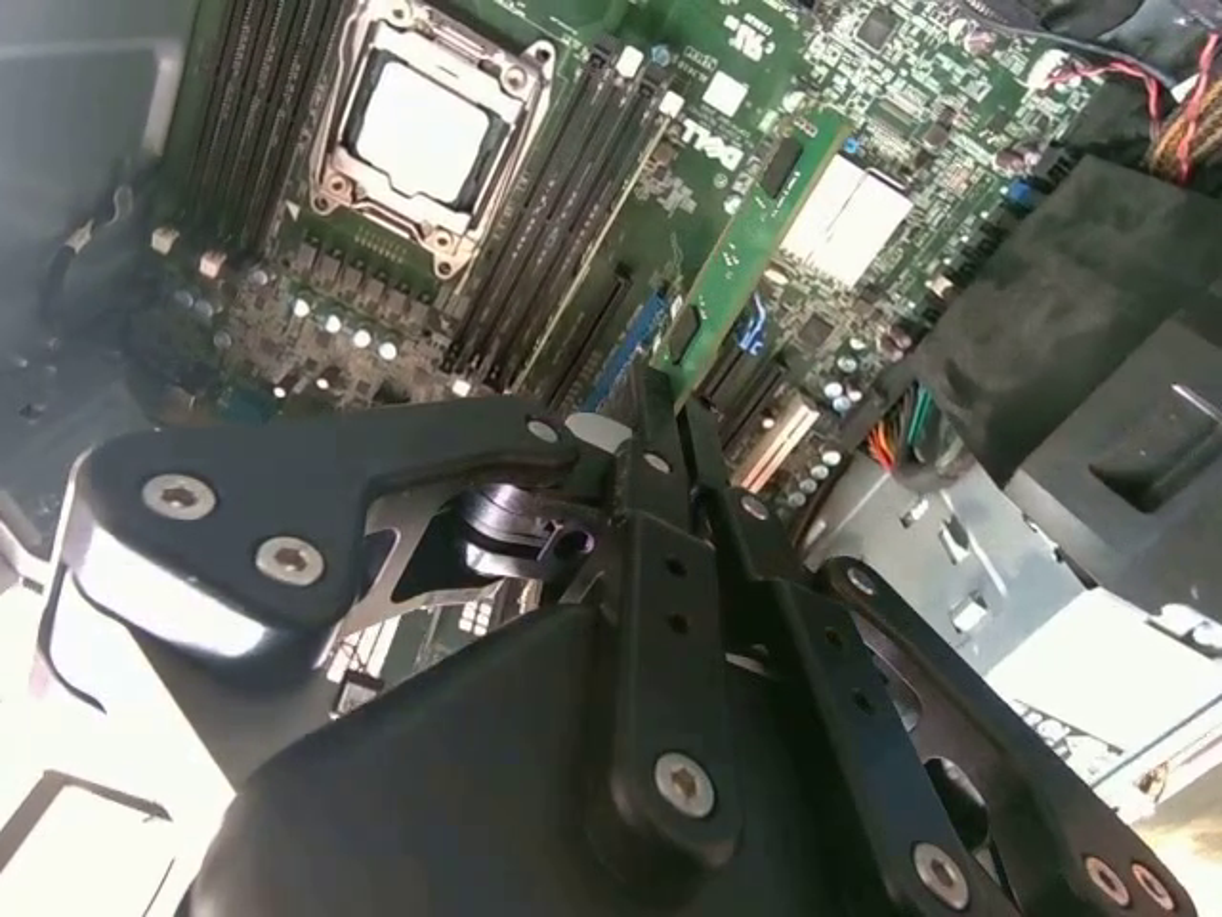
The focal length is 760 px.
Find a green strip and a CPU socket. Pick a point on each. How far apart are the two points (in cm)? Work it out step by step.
Green strip: pixel (736, 266), depth: about 16.3 cm
CPU socket: pixel (434, 109), depth: about 28.6 cm
Difference across the image: about 13.0 cm
Depth difference = 28.6 - 16.3 = 12.3 cm
Distance = sqrt(difference across the image^2 + depth difference^2) = sqrt(13.0^2 + 12.3^2) = 17.9 cm
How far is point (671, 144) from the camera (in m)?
0.296
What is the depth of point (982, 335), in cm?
27.4
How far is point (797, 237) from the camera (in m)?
0.302
